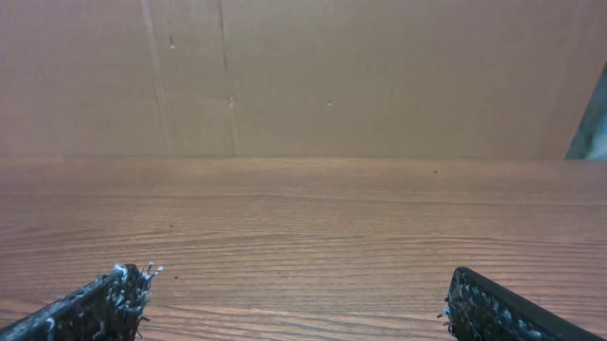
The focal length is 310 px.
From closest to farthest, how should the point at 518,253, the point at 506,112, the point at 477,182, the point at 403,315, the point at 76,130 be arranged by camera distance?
the point at 403,315, the point at 518,253, the point at 477,182, the point at 506,112, the point at 76,130

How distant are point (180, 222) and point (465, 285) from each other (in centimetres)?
41.5

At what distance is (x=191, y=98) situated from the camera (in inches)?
23.68

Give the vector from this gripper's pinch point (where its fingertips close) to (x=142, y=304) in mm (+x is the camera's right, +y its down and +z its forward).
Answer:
(-49, 7, 0)

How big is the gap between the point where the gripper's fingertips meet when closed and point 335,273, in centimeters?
26.3

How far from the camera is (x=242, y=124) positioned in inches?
24.31

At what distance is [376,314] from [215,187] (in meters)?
0.34

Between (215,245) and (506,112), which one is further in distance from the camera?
(506,112)

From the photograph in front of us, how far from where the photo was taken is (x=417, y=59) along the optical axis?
54.5 centimetres

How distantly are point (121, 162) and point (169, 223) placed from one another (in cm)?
28.2

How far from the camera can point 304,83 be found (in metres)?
0.58

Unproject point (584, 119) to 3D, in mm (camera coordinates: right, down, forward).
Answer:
(530, -91, 569)

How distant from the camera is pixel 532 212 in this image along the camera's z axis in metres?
0.44

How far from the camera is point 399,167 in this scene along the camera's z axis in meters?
0.58

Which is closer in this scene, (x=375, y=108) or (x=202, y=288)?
(x=202, y=288)

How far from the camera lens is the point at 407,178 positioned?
542mm

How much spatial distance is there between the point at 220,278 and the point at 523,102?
59.9 centimetres

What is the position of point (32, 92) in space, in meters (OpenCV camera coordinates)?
(-0.542, -0.155, 0.616)

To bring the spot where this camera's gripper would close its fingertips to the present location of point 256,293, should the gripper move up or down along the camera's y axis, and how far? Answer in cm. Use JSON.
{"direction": "down", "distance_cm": 9.5}

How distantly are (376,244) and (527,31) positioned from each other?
0.45 meters

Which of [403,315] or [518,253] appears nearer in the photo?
[403,315]

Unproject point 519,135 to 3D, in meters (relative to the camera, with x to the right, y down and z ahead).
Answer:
(0.422, -0.064, 0.590)

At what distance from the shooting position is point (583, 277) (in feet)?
1.08

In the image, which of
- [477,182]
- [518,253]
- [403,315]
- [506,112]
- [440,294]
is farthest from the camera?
[506,112]

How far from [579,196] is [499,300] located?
55.5 cm

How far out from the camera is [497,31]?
51.7cm

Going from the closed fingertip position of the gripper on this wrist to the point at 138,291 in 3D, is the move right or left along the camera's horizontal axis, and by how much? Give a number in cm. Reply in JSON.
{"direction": "left", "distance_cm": 4.8}
